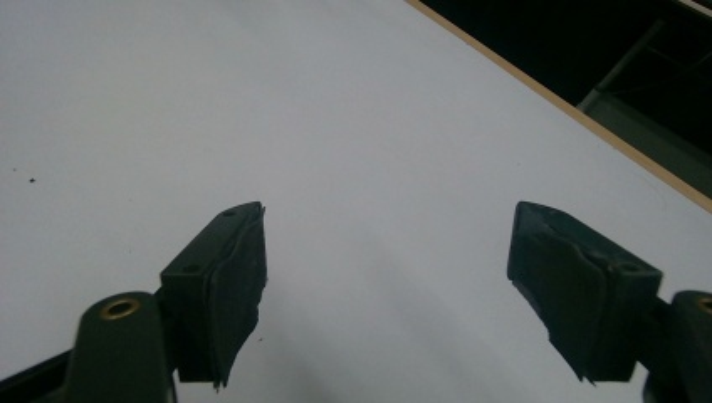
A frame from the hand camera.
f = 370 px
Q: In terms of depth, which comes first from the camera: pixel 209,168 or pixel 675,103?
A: Pixel 209,168.
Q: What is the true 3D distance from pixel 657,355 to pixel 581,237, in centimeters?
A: Approx. 2.4 cm.
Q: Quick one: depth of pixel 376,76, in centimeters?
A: Approx. 31.4 cm.
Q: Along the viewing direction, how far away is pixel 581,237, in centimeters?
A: Approx. 7.7 cm.
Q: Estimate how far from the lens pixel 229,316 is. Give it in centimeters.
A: Approx. 7.1 cm.
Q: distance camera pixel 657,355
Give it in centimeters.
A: Approx. 6.2 cm.
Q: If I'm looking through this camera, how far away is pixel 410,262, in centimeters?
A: Approx. 19.1 cm.
